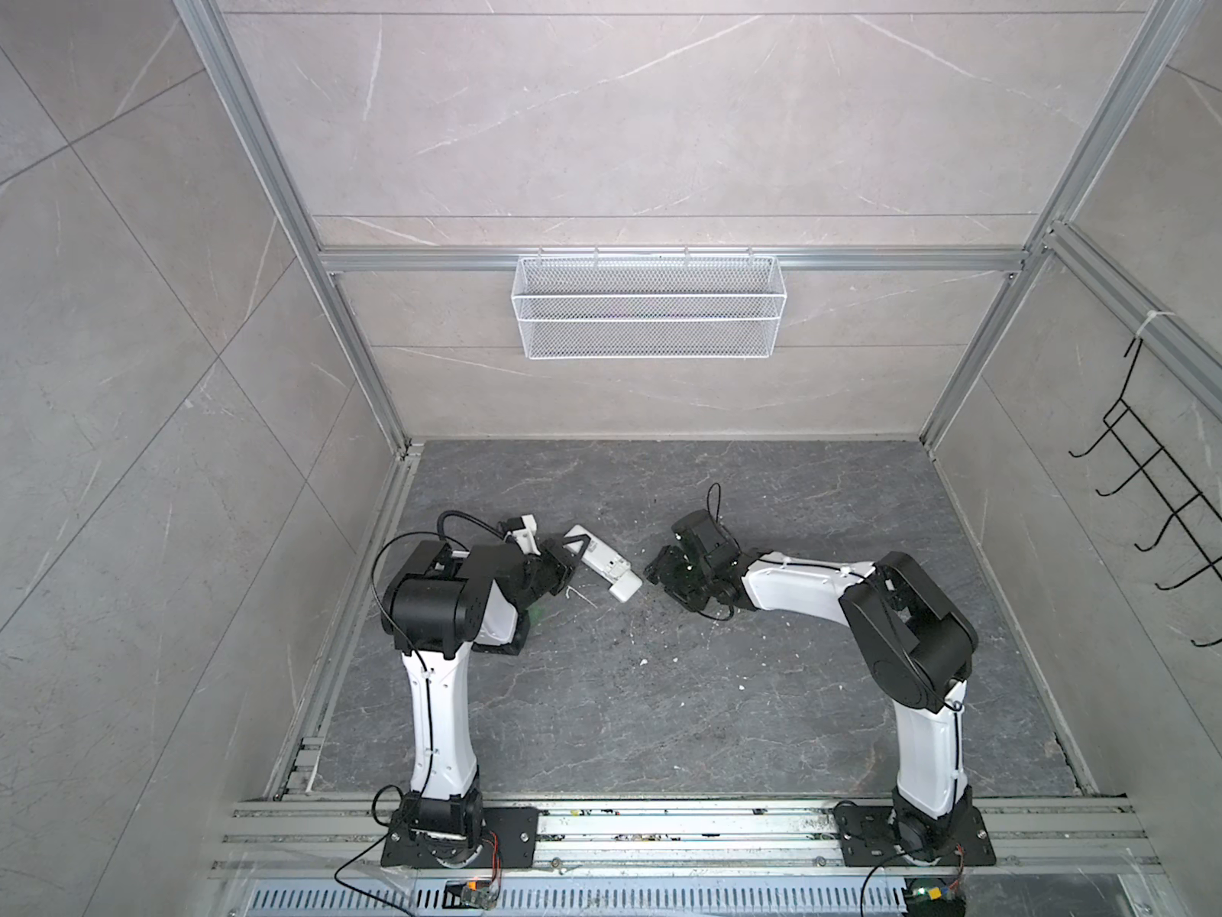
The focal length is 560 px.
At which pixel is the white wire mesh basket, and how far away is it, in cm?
(728, 311), 90.2 cm
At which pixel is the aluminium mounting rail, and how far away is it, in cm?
(1036, 836), 76.7 cm
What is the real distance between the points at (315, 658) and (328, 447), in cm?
36.9
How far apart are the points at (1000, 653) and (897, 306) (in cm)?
62.9
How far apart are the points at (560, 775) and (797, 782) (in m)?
0.342
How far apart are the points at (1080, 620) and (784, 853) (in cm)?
59.1
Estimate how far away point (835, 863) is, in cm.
74.1
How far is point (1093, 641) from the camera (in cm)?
83.9
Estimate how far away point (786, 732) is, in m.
0.842
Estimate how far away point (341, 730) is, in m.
0.846
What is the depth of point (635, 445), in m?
1.226
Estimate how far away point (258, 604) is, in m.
0.801
